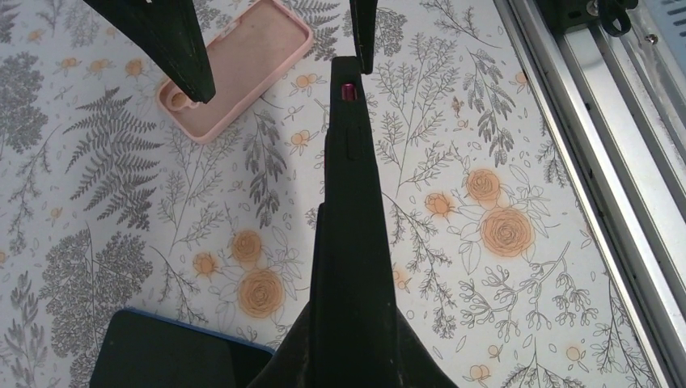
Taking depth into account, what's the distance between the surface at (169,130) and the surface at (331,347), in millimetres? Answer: 326
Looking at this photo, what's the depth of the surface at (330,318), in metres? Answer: 0.070
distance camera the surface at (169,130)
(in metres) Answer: 0.333
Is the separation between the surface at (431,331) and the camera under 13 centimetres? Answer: nope
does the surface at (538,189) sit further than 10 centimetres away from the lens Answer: yep
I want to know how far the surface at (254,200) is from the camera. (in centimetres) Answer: 30.6
